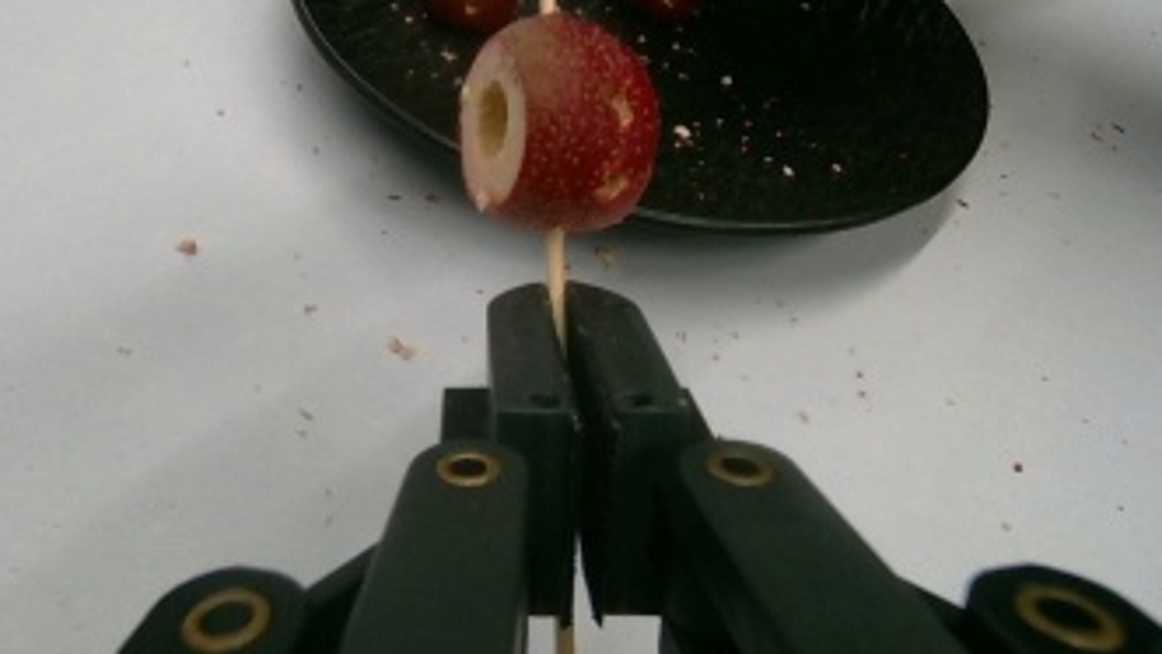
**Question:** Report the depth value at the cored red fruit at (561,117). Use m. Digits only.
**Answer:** 0.081

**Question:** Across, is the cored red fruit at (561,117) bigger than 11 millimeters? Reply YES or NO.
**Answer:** YES

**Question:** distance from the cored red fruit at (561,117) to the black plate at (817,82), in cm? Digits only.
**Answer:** 18.2

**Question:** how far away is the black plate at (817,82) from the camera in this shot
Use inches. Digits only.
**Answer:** 9.0

